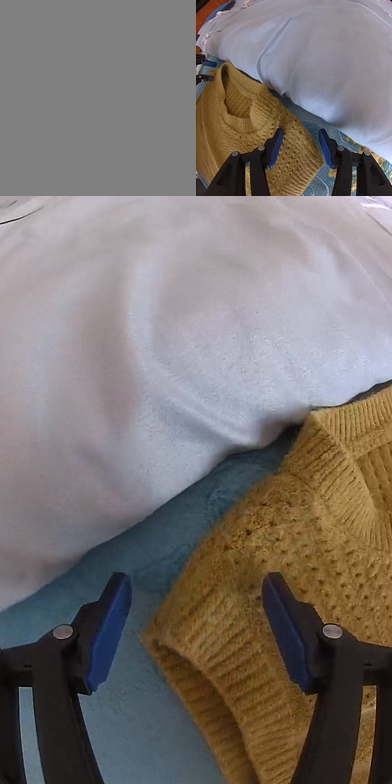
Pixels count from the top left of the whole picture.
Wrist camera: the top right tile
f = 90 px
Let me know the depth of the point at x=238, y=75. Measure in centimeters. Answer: 16 cm
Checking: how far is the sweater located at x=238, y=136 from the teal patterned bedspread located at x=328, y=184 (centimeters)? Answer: 18 cm
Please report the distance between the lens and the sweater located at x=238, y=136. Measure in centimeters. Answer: 13 cm
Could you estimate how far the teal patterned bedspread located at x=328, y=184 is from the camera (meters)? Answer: 0.10 m
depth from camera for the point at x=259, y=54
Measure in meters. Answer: 0.13 m
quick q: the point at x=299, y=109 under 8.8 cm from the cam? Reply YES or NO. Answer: NO
